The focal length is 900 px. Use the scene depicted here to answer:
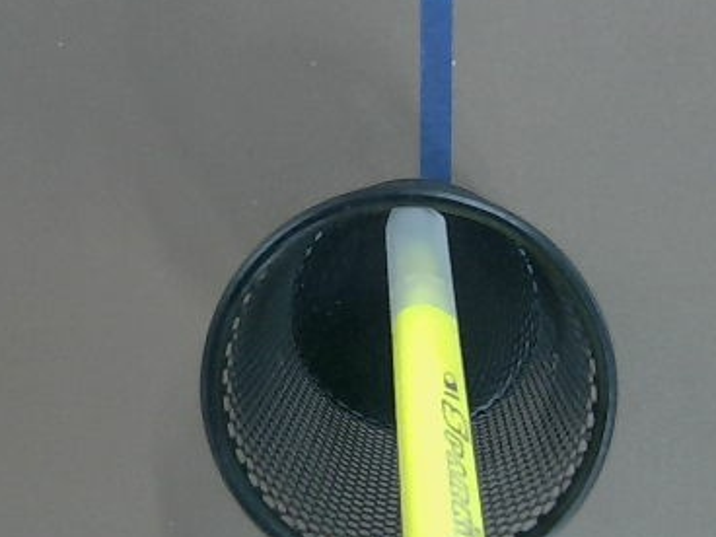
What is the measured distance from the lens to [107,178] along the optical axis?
291 mm

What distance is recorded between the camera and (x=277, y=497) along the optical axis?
0.24 metres

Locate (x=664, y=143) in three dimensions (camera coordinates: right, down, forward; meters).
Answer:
(0.096, -0.039, 0.277)

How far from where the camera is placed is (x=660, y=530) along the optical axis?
0.30 m

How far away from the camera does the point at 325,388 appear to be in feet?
0.93

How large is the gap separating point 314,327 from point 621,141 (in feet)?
0.37

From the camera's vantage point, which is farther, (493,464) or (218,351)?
(493,464)

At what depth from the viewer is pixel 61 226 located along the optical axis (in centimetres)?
29.4

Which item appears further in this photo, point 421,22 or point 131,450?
point 131,450

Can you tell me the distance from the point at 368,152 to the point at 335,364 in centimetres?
6.7

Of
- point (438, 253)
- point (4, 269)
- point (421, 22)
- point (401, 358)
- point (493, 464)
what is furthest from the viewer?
point (4, 269)

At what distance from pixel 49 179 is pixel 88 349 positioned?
56mm

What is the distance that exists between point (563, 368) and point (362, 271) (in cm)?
6.8

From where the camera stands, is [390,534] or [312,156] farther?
[312,156]

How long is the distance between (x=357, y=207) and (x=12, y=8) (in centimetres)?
14.0

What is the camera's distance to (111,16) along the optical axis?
0.927ft

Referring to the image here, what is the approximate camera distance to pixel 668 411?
0.29 meters

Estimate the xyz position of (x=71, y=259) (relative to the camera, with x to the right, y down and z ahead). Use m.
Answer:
(-0.092, -0.003, 0.296)

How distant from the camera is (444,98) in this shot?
0.917 feet

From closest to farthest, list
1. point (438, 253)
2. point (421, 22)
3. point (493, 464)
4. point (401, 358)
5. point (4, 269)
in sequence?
1. point (401, 358)
2. point (438, 253)
3. point (493, 464)
4. point (421, 22)
5. point (4, 269)

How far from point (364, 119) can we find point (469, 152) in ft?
0.11

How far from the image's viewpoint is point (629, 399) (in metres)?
0.29

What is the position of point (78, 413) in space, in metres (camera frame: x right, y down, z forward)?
(-0.091, 0.047, 0.303)
